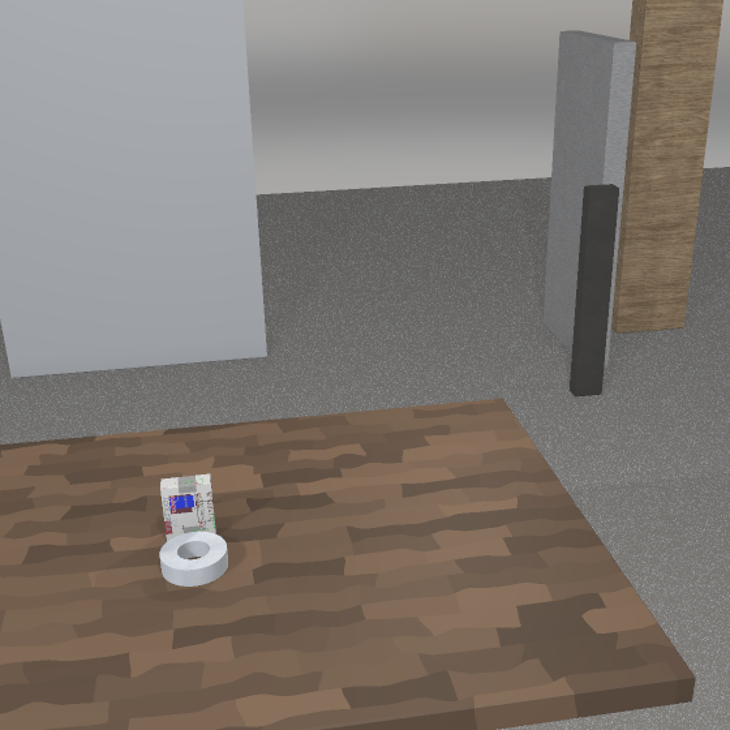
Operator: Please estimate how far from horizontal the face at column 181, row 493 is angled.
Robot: 88°
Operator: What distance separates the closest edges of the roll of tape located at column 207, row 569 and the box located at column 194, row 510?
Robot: 0.016 m
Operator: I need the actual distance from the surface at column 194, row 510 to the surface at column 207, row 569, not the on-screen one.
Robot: 0.082 m
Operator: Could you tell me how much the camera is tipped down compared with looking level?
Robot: 24°
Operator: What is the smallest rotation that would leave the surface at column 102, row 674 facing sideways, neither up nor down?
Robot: 90°
